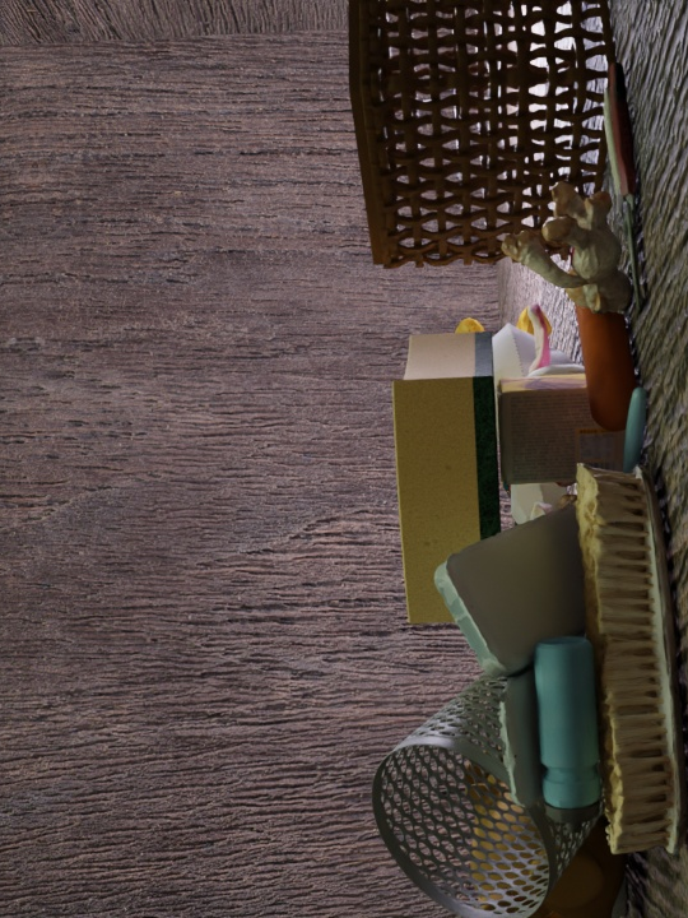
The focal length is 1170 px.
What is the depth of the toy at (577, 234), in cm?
90.4
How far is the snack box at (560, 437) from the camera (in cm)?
99.8
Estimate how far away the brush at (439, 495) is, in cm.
99.3
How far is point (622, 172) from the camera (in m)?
0.861
